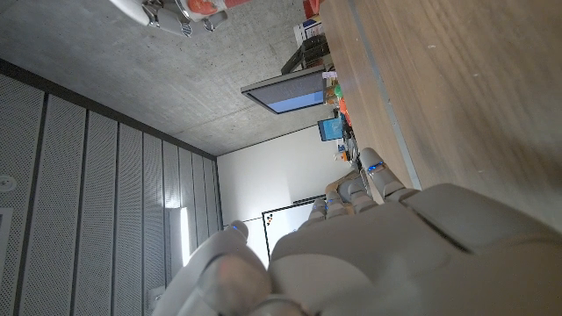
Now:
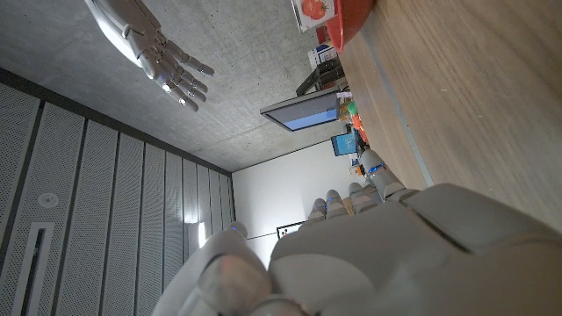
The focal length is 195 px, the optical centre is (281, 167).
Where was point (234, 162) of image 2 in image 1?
[219, 146]
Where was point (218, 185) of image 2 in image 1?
[202, 170]
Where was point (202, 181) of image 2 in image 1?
[184, 165]
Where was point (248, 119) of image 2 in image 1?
[232, 100]
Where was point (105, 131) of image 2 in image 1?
[71, 108]
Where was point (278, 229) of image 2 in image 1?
[263, 214]
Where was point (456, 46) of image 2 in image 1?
out of view
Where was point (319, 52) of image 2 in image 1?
[305, 27]
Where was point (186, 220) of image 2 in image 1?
[167, 205]
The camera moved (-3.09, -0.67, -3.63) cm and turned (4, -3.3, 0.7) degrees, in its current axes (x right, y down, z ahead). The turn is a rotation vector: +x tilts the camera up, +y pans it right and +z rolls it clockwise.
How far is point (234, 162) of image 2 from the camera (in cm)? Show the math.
Match in image 1: (219, 146)
Lens distortion: small
Corrected for the turn = (219, 146) rotated by (-4, 3.3, -0.7) degrees = (231, 161)
Shift in x = 231 − 234 = -3 px, too small to triangulate
Estimated depth ≈ 253.3 cm
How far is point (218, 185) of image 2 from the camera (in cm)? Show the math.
Match in image 1: (202, 170)
Lens distortion: small
Corrected for the turn = (202, 170) rotated by (-4, 3.3, -0.7) degrees = (215, 184)
Shift in x = 215 − 218 = -3 px, too small to triangulate
Estimated depth ≈ 243.1 cm
